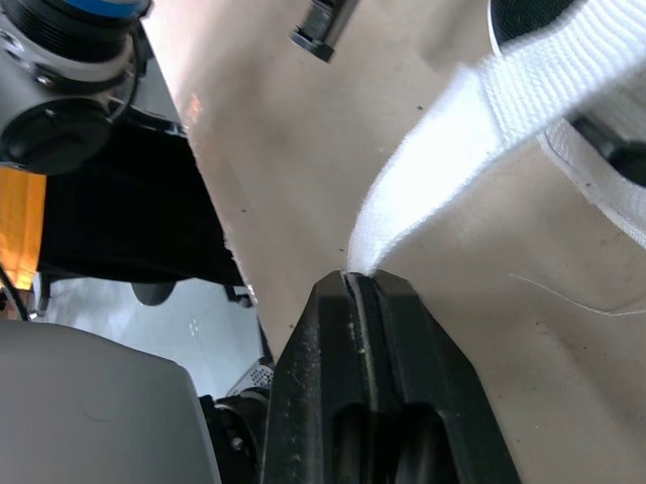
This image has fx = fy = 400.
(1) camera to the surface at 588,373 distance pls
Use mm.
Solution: The surface at 588,373 sits about 99 mm away.
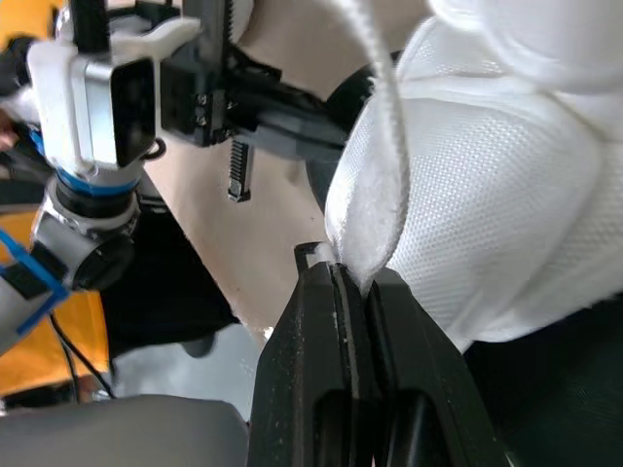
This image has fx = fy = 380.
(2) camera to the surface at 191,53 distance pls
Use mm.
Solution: The surface at 191,53 sits about 175 mm away.
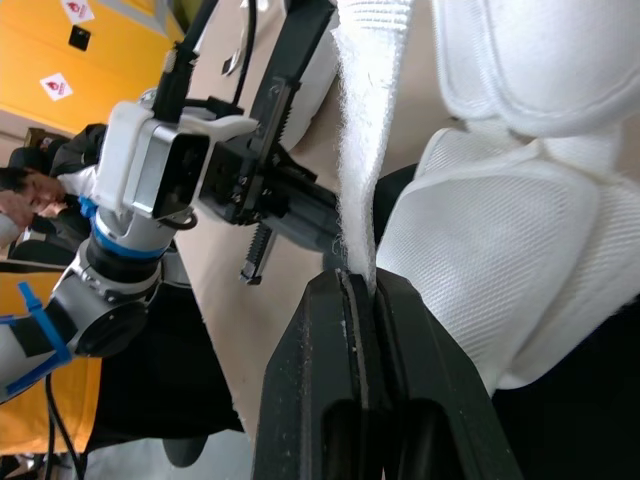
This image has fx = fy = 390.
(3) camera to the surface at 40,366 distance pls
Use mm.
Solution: The surface at 40,366 sits about 314 mm away.
